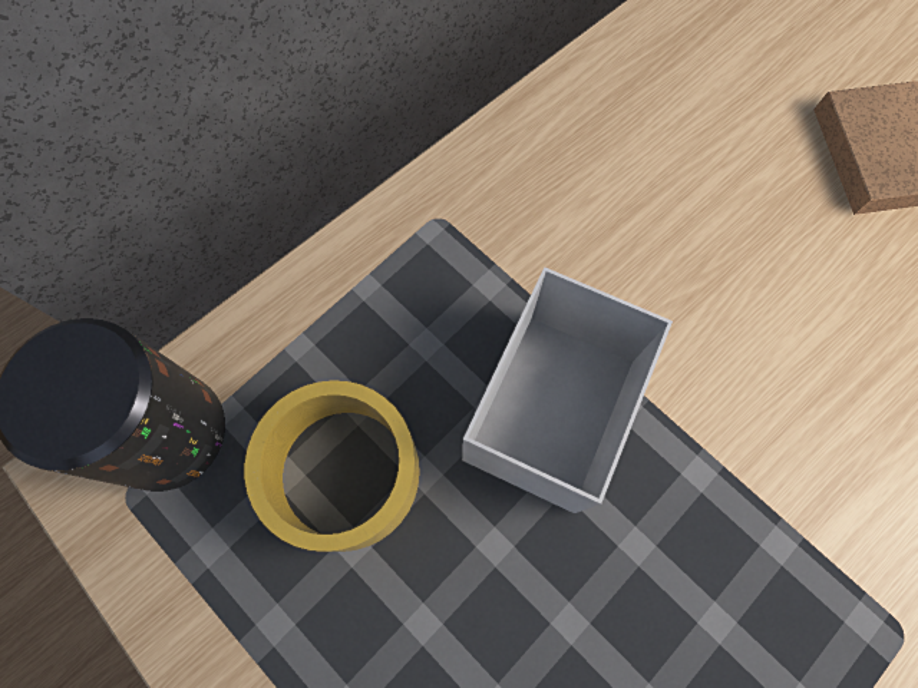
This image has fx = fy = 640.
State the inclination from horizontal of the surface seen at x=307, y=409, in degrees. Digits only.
90
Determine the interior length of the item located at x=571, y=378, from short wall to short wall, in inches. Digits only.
4
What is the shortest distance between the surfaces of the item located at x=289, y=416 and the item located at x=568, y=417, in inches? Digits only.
1
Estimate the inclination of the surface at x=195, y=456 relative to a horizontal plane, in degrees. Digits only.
90
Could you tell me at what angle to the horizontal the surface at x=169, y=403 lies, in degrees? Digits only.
90
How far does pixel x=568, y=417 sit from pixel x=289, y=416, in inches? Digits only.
7
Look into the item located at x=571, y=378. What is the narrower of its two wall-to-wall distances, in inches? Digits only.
3
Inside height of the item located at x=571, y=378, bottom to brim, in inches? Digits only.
3
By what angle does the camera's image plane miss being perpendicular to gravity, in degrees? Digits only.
18
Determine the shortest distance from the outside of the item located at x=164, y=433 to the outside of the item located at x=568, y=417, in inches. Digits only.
6
